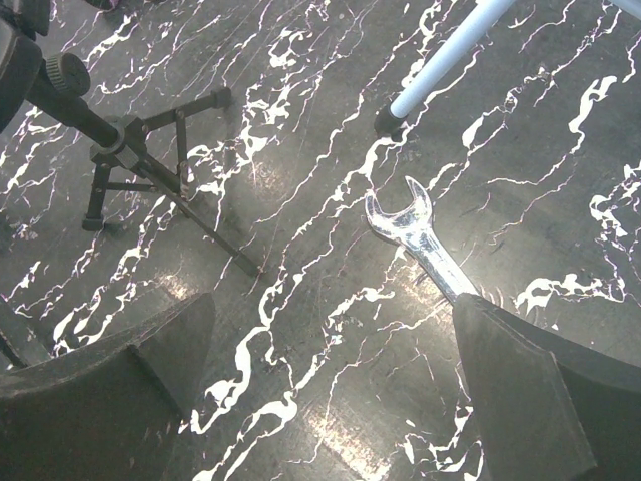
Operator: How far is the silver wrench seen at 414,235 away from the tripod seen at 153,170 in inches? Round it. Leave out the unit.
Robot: 8
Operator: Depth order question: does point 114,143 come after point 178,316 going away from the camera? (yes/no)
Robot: Yes
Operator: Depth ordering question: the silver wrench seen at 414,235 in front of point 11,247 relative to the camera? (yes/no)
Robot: Yes
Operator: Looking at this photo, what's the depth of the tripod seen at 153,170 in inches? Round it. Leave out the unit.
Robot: 13
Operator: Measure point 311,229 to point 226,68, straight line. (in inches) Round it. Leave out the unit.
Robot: 7
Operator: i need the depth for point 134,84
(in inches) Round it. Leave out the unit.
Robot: 17
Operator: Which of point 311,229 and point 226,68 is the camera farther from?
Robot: point 226,68
